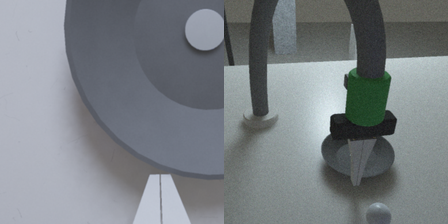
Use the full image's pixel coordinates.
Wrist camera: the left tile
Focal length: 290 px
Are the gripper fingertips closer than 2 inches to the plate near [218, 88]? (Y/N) N
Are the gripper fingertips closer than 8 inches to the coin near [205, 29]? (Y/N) Y
